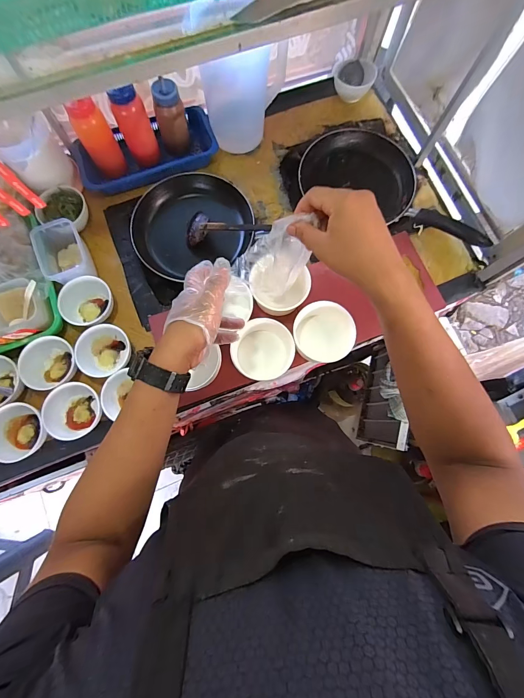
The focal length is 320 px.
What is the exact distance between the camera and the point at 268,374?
57.2cm

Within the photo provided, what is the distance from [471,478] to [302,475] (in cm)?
18.8

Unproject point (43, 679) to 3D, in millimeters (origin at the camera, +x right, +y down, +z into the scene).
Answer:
(-123, 187, 180)

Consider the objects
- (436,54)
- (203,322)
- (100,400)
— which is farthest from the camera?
(436,54)

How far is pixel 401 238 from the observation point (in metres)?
0.662

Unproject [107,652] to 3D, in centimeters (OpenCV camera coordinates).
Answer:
(-8.9, 17.5, 18.4)

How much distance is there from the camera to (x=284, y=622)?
189mm

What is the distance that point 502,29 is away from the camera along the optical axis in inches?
18.15

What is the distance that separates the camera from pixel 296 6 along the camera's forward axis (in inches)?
13.76

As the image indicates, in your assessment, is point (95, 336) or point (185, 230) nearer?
point (95, 336)

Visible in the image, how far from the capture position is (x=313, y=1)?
1.153 feet

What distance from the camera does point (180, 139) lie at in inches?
26.10

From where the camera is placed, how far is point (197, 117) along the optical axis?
684 mm

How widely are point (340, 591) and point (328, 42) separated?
3.062 ft

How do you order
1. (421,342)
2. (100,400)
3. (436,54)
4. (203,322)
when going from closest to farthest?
(421,342), (203,322), (100,400), (436,54)

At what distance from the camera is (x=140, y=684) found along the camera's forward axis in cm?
16.5

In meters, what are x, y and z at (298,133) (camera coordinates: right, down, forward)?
(0.082, -0.484, 0.717)

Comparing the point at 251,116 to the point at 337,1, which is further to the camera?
the point at 251,116

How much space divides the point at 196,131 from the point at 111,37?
0.204 metres

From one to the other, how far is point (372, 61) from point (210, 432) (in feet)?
3.309

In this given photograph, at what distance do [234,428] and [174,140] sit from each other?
732 mm

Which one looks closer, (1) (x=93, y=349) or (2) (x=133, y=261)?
(1) (x=93, y=349)

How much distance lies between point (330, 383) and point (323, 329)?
0.690 metres
